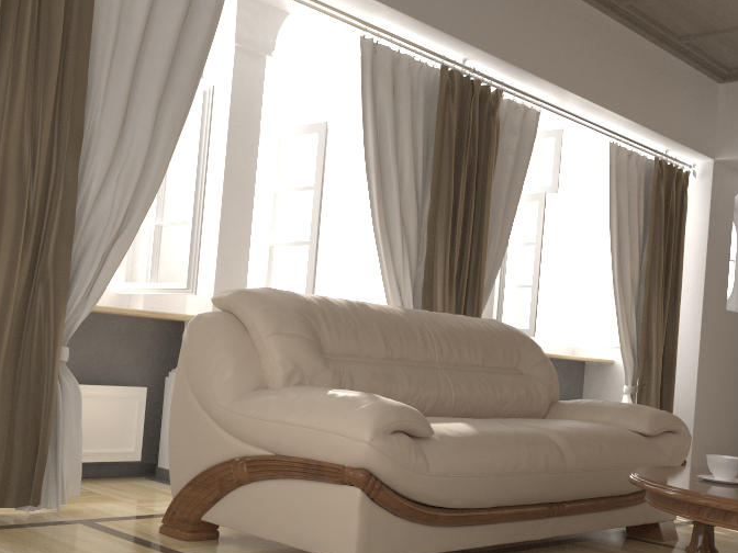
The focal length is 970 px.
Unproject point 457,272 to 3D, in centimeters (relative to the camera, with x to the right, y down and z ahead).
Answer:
(47, -2, 526)

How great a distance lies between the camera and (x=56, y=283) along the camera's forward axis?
11.3 feet

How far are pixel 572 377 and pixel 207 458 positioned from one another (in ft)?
16.0

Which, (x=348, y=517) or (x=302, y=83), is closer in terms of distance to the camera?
(x=348, y=517)

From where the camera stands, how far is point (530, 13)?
5481mm

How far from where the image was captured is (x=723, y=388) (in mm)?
7474

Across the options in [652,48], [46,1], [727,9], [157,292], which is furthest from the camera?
[652,48]

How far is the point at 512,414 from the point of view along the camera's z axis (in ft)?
13.7

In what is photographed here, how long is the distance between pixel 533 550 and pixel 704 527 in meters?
0.75

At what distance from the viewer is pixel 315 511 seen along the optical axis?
285 centimetres

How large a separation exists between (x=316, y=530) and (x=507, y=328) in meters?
1.91

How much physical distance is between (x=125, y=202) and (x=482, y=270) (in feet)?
7.25

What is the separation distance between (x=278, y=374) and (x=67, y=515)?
3.29 feet

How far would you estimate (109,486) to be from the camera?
4.23 m

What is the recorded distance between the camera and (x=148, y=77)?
3830 millimetres

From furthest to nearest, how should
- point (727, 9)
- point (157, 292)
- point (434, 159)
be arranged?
point (727, 9), point (434, 159), point (157, 292)

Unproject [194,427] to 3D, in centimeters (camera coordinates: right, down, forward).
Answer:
(-60, 52, 329)

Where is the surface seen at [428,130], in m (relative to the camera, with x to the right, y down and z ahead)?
(0.31, -0.76, 5.13)

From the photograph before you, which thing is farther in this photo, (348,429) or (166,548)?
(166,548)

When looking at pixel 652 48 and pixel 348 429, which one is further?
pixel 652 48

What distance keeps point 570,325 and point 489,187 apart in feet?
9.02

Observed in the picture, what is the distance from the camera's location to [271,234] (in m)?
4.95

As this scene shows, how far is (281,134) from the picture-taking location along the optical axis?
4.97m
